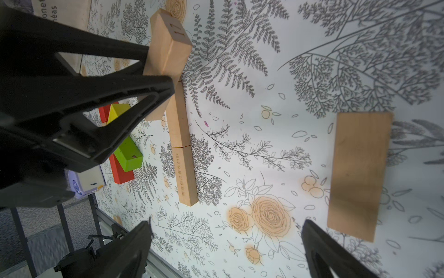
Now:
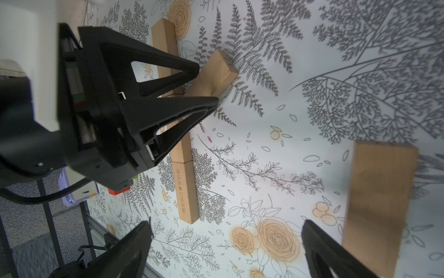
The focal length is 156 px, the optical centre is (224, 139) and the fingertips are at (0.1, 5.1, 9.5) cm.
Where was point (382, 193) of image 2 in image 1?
[363, 163]
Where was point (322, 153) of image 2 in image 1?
[309, 128]
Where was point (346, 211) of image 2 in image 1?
[331, 183]
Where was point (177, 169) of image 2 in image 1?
[176, 154]
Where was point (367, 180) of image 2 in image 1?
[349, 151]
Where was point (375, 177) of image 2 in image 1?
[356, 147]
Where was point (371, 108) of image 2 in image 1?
[352, 80]
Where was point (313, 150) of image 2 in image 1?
[301, 125]
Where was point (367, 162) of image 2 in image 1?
[348, 133]
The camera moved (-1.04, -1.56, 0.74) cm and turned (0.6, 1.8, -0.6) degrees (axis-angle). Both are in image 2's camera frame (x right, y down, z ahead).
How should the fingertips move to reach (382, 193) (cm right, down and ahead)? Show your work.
Same point in image 1: (363, 163)
Lens distortion: small, but non-square pixels can throw off triangulation
Estimated depth ≈ 8.9 cm
Right of the camera ≈ 9.1 cm
Down from the camera ≈ 2.9 cm
From the fingertips = (right, down, depth) − fingertips = (9.1, 2.9, 8.9) − (0.1, 5.1, 9.5) = (9.0, -2.2, -0.6) cm
Between the fingers? no
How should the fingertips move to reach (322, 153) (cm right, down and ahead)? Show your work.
Same point in image 1: (309, 128)
Lens distortion: small
With the camera's turn undone = (309, 128) rotated by (-0.6, -1.8, 0.6) degrees = (303, 131)
Parallax in y = 131 − 153 = -22 px
Pixels from centre = 131 − 139 = -8 px
Depth = (focal length × move down − pixels from centre × move ahead) / parallax = (156 × (-1.56) − (-8) × 0.74) / (-22) = (-243.36 − (-5.92)) / (-22) = -237.44 / (-22) = 10.8 cm
Right of the camera = (x − centre x) × depth / focal length = (322 − 224) × 10.8 / 156 = 6.8 cm
Down from the camera = (y − centre y) × depth / focal length = (153 − 139) × 10.8 / 156 = 1.0 cm
From the fingertips = (right, down, depth) − fingertips = (6.8, 1.0, 10.8) − (0.1, 5.1, 9.5) = (6.7, -4.1, 1.3) cm
Between the fingers? no
